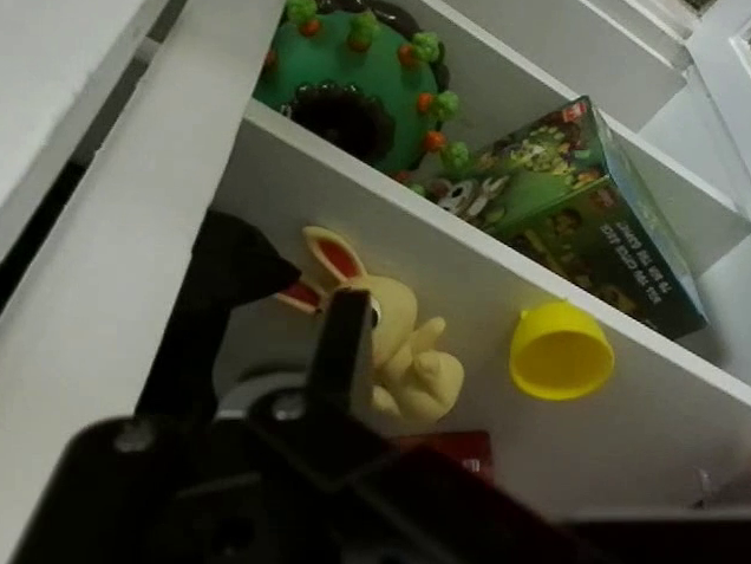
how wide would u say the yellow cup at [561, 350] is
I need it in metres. 0.060 m
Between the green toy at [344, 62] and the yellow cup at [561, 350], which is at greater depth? The green toy
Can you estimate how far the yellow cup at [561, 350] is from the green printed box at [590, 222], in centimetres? 19.7 cm
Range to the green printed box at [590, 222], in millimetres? 680 mm
